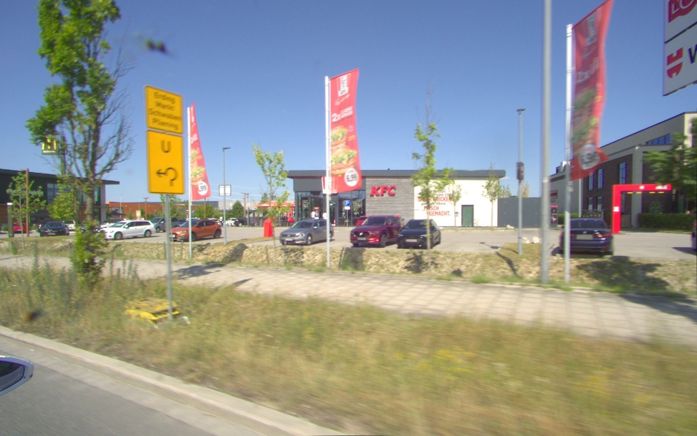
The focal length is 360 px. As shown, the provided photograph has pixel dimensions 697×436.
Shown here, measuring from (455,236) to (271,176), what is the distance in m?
15.7

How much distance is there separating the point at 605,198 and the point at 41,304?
4522 centimetres

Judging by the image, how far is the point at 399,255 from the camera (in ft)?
54.5

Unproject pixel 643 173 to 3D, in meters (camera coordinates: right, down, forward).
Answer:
(26.24, -4.40, 31.73)

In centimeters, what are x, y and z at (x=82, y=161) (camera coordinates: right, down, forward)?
(-485, -110, 647)

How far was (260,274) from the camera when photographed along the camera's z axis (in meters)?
9.31

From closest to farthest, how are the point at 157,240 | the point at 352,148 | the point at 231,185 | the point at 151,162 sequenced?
the point at 151,162
the point at 352,148
the point at 231,185
the point at 157,240

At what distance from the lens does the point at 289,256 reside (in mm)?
18699

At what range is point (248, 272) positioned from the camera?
9.58 m

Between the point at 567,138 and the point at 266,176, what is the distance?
37.0 feet

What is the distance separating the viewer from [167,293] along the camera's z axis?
6.44 meters

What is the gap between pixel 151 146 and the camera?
5.22m

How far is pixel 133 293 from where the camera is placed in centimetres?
664

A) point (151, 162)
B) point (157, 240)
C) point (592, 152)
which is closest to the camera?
point (151, 162)

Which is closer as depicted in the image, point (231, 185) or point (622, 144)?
point (231, 185)

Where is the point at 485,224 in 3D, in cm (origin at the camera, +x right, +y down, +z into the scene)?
(1445, 1, 3775)

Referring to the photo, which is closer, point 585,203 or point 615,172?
point 615,172

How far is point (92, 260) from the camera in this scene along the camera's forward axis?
6.61m

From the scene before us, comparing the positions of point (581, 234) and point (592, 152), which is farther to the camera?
point (581, 234)

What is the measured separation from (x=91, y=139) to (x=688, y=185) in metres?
13.2

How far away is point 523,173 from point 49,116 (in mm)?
15357

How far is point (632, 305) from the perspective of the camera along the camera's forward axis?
18.4 ft

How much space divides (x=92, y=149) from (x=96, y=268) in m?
2.13
